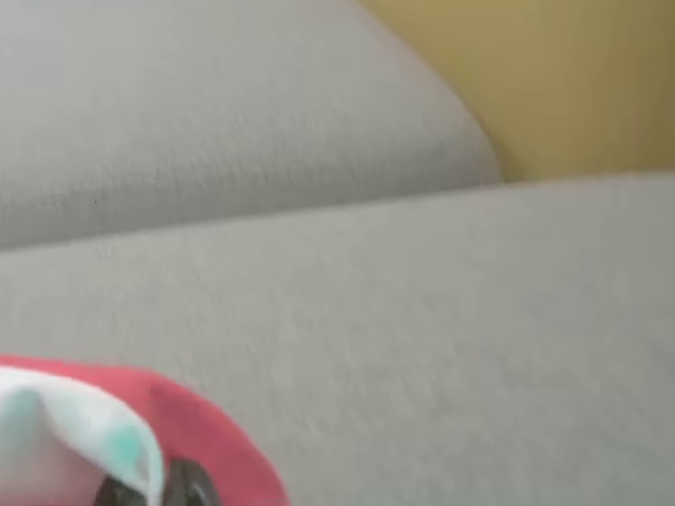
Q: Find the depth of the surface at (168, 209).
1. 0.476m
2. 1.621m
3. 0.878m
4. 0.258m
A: 1
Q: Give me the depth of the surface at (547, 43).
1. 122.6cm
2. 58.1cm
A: 2
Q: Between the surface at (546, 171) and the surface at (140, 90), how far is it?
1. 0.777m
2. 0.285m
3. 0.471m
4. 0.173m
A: 2
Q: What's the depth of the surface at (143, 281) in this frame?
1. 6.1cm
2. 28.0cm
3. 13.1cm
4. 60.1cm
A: 2
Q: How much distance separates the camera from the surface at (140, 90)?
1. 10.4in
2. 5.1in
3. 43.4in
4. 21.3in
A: 4
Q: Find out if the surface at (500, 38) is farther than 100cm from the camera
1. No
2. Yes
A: 1
